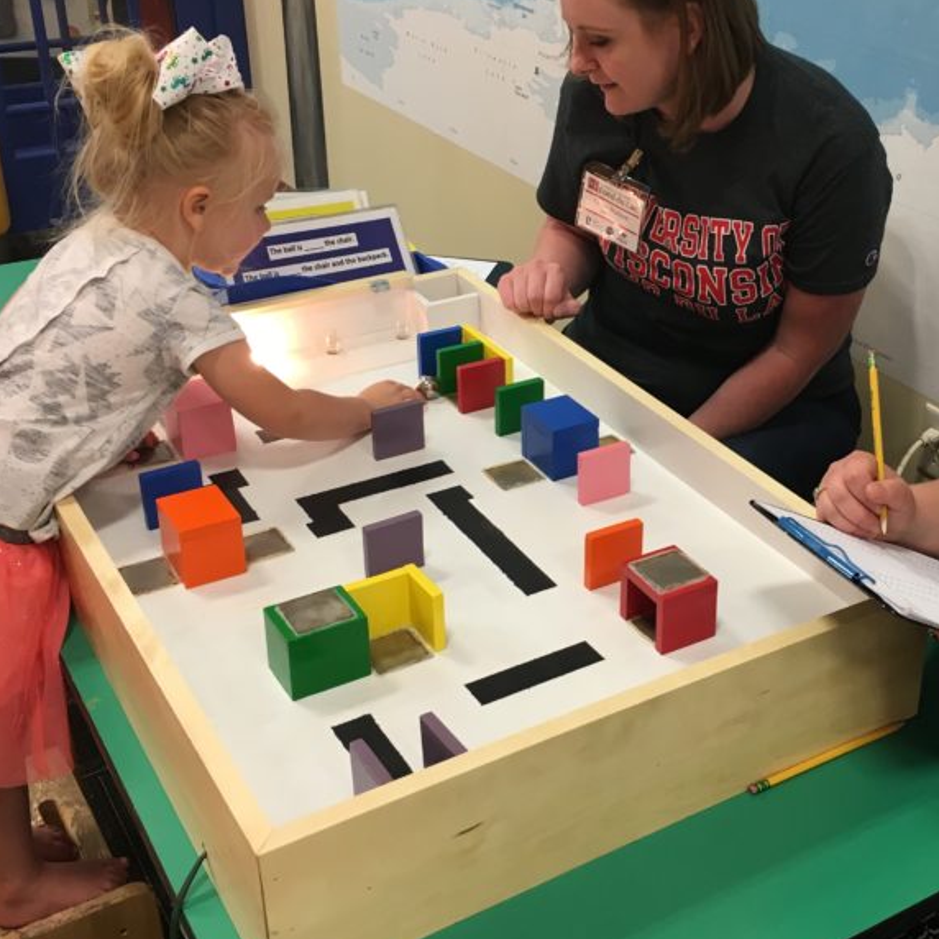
Measured side to side, is the pencil on green surface at (821, 759) larger than 0.02 m? Return a boolean. False
